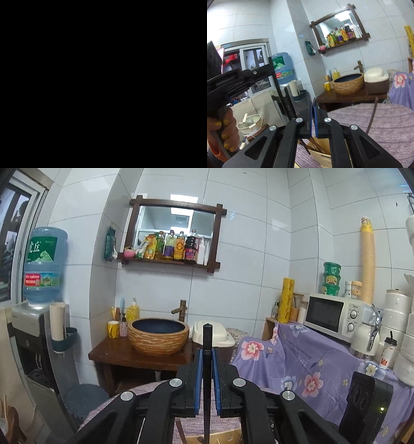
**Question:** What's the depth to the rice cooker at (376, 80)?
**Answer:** 501 millimeters.

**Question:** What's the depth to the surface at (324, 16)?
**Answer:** 946 millimeters.

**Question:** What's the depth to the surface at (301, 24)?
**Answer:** 1017 millimeters.

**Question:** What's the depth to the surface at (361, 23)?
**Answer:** 737 millimeters.

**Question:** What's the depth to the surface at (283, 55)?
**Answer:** 970 millimeters.

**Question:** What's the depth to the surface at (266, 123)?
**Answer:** 969 millimeters.

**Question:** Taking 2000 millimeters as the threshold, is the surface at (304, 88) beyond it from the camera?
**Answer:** nope

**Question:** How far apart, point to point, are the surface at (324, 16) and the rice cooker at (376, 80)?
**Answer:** Close to 1105 millimeters.

